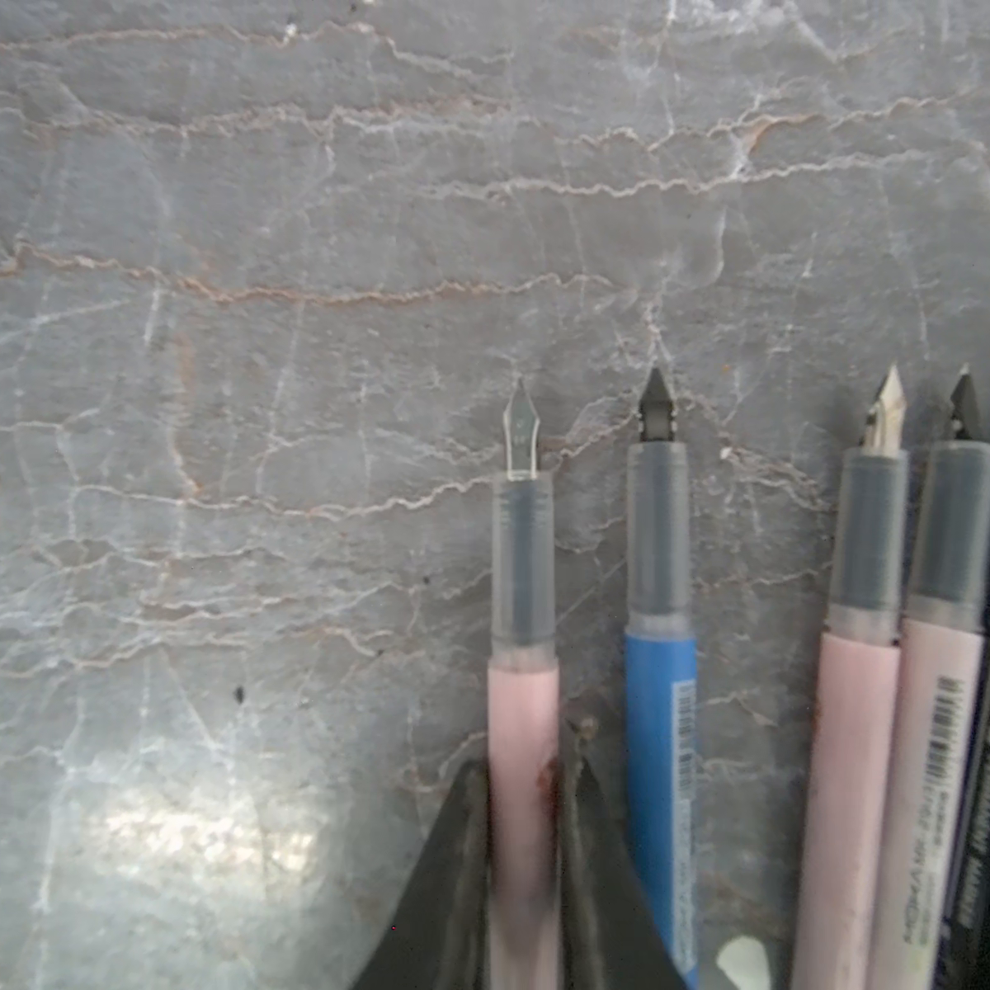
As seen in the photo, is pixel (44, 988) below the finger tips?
Yes.
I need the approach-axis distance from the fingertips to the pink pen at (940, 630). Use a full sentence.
The remaining forward travel before the fingers are even with the pink pen at (940, 630) is 0.012 m.
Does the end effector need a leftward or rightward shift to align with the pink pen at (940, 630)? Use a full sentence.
To reach the pink pen at (940, 630), the hand has to go right.
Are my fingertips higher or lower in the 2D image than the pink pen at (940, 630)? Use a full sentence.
The fingertips are lower in the 2D image.
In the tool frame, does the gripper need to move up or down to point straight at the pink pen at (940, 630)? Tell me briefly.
Move up.
